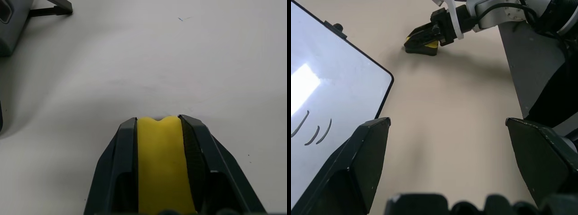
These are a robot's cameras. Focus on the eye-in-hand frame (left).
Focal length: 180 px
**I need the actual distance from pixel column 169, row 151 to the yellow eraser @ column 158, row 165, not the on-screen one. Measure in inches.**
0.3 in

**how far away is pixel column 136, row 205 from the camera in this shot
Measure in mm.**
64 mm

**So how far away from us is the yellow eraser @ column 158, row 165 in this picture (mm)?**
83 mm

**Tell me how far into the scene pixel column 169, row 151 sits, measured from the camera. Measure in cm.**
8.7 cm

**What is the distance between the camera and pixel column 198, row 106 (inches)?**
4.5 in

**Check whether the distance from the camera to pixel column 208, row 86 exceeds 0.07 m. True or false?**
true

